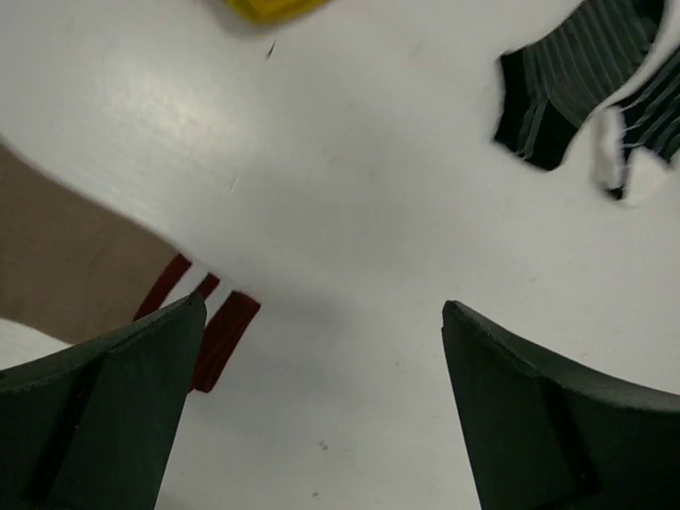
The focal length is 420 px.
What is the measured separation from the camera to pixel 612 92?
354 millimetres

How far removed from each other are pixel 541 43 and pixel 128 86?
0.30 metres

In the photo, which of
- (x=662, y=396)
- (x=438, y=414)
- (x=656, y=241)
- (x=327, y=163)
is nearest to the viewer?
(x=662, y=396)

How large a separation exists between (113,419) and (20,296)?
0.20m

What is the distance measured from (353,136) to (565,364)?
23.1 cm

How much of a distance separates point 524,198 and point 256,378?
0.26 meters

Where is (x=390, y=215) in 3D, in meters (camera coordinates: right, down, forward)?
(0.038, -0.031, 0.307)

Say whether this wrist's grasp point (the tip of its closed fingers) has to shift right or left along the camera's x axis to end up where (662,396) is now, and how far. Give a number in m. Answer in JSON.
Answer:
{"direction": "right", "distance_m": 0.059}

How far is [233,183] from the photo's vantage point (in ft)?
0.88

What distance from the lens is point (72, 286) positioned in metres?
0.25

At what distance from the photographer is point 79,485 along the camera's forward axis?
0.08 metres

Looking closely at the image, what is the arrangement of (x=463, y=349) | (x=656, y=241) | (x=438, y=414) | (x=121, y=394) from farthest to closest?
(x=656, y=241)
(x=438, y=414)
(x=463, y=349)
(x=121, y=394)

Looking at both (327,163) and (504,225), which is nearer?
(327,163)

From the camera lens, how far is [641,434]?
0.168 feet

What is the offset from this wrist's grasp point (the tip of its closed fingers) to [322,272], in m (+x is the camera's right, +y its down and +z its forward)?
(-0.005, -0.007, 0.148)

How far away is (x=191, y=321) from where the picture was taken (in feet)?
0.45

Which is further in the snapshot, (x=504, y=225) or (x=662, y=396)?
(x=504, y=225)

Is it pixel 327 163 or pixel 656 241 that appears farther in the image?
pixel 656 241

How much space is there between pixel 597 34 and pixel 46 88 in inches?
15.87

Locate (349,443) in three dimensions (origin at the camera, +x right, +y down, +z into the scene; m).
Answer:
(0.008, 0.146, 0.324)

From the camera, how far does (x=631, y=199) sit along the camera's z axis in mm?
371

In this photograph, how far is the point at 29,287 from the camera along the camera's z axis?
241mm

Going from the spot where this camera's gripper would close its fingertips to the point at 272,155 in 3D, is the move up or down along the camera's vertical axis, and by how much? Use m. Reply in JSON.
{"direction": "up", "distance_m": 0.085}

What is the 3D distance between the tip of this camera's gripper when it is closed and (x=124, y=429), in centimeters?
7.3

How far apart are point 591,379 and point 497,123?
28.8 centimetres

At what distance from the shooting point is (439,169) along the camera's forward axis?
315 mm

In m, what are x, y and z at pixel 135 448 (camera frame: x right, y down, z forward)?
(-0.050, 0.047, 0.101)
